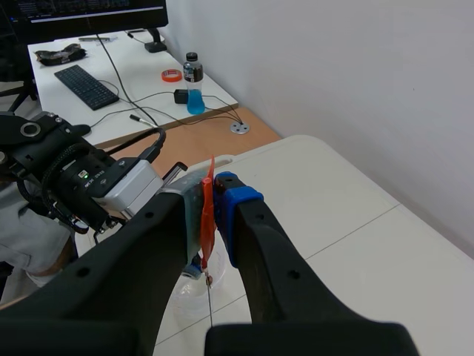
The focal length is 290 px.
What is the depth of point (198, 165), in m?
0.62
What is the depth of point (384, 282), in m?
0.45
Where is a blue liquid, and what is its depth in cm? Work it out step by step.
Location: (196, 107)
Edge pixels: (196, 90), (196, 114)
Size in pixels = 114 − 90 = 24 px
Physical size ≈ 9.6 cm
Depth = focal length × physical size / size in pixels = 290 × 9.6 / 24 = 116.0 cm
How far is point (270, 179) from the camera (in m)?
0.60
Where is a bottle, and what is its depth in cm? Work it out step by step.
Location: (193, 68)
Edge pixels: (191, 52), (197, 113)
Size in pixels = √((197 − 191)² + (113 − 52)²) = 61 px
Physical size ≈ 22.7 cm
Depth = focal length × physical size / size in pixels = 290 × 22.7 / 61 = 107.9 cm
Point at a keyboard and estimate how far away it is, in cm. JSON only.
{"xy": [83, 84], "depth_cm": 122.7}
